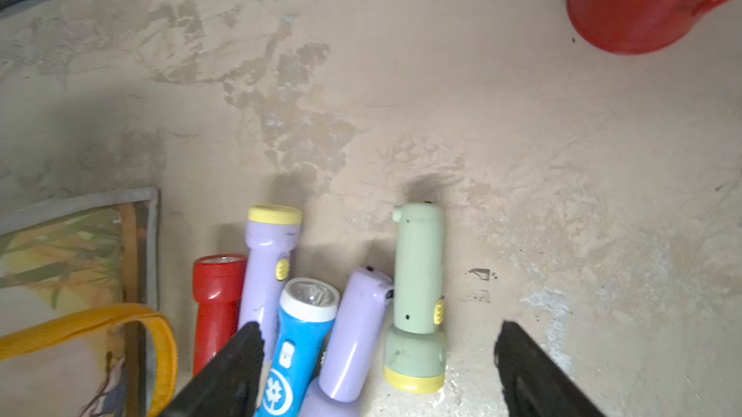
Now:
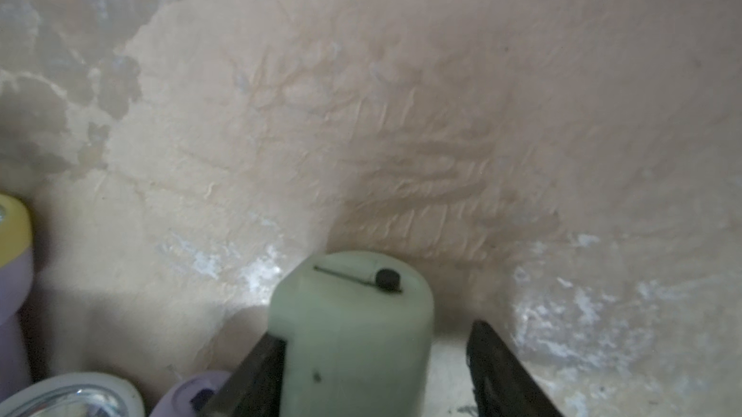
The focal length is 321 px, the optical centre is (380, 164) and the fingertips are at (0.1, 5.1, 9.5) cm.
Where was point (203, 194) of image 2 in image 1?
[365, 196]
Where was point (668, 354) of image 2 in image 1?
[539, 230]
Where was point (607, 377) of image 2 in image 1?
[521, 244]
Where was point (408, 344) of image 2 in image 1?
[436, 220]
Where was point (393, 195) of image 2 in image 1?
[433, 185]
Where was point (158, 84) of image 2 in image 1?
[351, 160]
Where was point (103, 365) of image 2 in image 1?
[316, 279]
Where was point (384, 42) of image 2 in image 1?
[426, 138]
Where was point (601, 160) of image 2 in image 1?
[498, 164]
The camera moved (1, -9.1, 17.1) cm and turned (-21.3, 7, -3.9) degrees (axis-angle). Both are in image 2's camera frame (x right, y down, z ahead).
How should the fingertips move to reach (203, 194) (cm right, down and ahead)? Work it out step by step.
Match in image 1: (365, 196)
Lens distortion: small
Corrected for the turn = (365, 196) rotated by (21.3, -7, 3.9) degrees = (326, 71)
Parallax in x = 326 - 203 = 123 px
Pixels from centre = 326 - 380 = -54 px
Depth = (focal length * move right - pixels from centre * move ahead) / parallax = (321 * 1 - (-54) * 17.1) / 123 = (321 - (-923.4)) / 123 = 1244.4 / 123 = 10.1 cm
Right of the camera = (x - centre x) * depth / focal length = (203 - 380) * 10.1 / 321 = -5.6 cm
Down from the camera = (y - centre y) * depth / focal length = (194 - 164) * 10.1 / 321 = 0.9 cm
From the fingertips = (right, down, depth) - fingertips = (-5.6, 0.9, 10.1) - (0.1, 5.1, 9.5) = (-5.7, -4.2, 0.6) cm
Between the fingers? no
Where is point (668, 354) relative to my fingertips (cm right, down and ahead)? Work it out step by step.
Match in image 1: (539, 230)
Lens distortion: small
Corrected for the turn = (539, 230) rotated by (21.3, -7, 3.9) degrees = (490, 118)
Parallax in y = 118 - 354 = -236 px
Pixels from centre = 118 - 164 = -46 px
Depth = (focal length * move down - pixels from centre * move ahead) / parallax = (321 * (-9.1) - (-46) * 17.1) / (-236) = (-2921.1 - (-786.6)) / (-236) = -2134.5 / (-236) = 9.0 cm
Right of the camera: about 8.1 cm
Down from the camera: about 5.0 cm
From the fingertips = (right, down, depth) - fingertips = (8.1, 5.0, 9.0) - (0.1, 5.1, 9.5) = (8.0, -0.1, -0.5) cm
Between the fingers? no
